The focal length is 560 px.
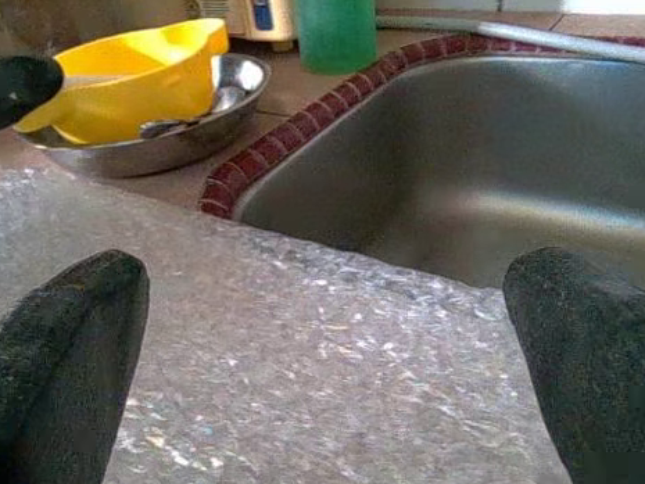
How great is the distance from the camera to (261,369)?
15.8 centimetres

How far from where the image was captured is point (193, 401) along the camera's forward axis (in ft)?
0.496

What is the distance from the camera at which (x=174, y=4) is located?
46.4cm

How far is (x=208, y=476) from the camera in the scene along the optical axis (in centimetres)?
13.2

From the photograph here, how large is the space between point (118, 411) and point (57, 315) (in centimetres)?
2.0

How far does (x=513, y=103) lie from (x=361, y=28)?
0.463 feet

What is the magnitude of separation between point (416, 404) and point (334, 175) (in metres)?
0.271

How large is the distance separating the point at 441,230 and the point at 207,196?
0.258m

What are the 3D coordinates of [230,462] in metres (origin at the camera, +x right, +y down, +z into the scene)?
(-0.022, 0.053, 0.134)

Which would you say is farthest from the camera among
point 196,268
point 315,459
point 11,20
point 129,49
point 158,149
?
point 11,20

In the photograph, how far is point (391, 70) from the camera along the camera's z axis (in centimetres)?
44.5

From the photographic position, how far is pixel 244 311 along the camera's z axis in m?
0.179

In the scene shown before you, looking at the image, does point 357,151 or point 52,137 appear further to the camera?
point 357,151

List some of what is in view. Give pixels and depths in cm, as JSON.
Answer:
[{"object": "bubble wrap", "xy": [310, 404], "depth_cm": 14.6}]

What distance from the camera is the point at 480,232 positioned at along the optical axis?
495mm

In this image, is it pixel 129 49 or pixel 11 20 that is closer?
pixel 129 49

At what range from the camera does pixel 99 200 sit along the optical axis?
26.0 cm

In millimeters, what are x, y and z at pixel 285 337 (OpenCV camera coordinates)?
(-12, 28, 167)
